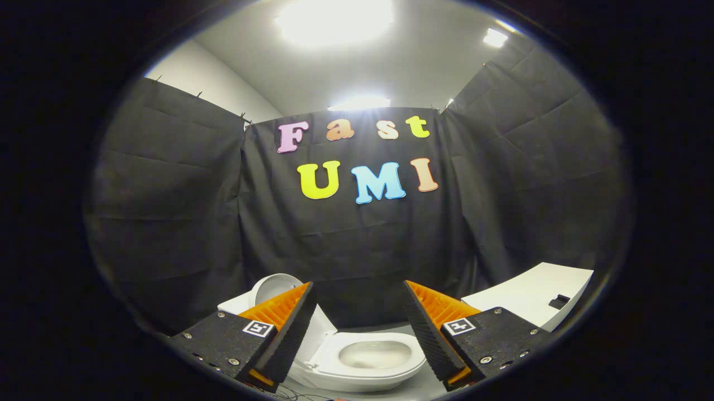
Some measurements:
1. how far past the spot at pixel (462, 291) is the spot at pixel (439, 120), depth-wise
Around 0.39 m
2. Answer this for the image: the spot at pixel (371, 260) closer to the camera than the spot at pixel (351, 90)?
Yep
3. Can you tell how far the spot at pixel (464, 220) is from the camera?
Around 1.26 m
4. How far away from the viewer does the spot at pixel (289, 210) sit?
Around 1.26 m
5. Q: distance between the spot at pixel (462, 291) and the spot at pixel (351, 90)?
Around 3.37 m
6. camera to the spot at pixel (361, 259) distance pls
Around 1.21 m
